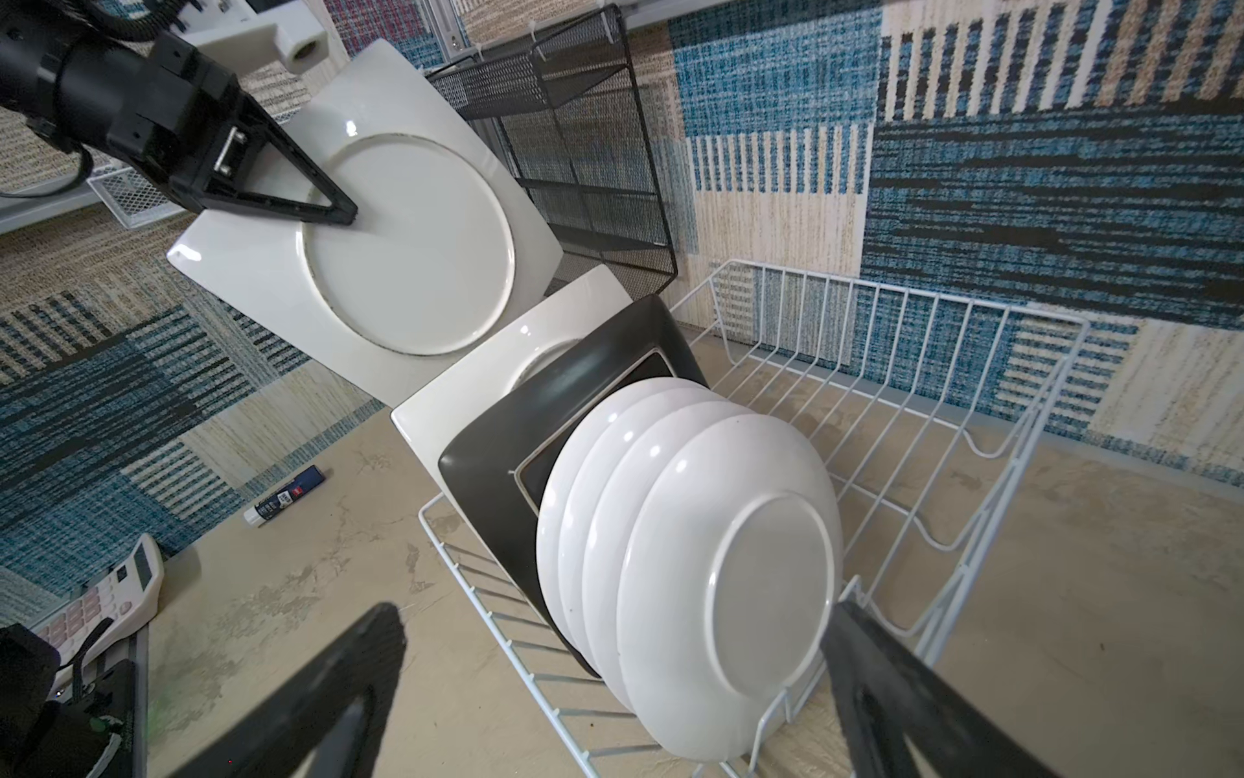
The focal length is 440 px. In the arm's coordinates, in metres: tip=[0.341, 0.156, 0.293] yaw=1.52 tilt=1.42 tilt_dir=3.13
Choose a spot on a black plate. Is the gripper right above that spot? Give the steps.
Black plate: at (499, 458)
Where the gripper would land: below the image
Error right in the image ≈ -0.090 m
Error up in the image ≈ 0.150 m
Image right, in the arm's axes = (cos(yaw), sin(yaw)) = (cos(1.52), sin(1.52)) = (0.051, 0.999)
Image up, in the arm's axes = (-sin(yaw), cos(yaw)) = (-0.999, 0.051)
Move = error right × image right + error up × image up = -0.090 × (0.051, 0.999) + 0.150 × (-0.999, 0.051) = (-0.154, -0.082) m
Target = tip + move = (0.341, 0.156) + (-0.154, -0.082) = (0.187, 0.074) m
Distance to move = √((-0.154)² + (-0.082)²) = 0.174 m
Lined up (within 0.02 m)? 0.174 ≥ 0.02, so no
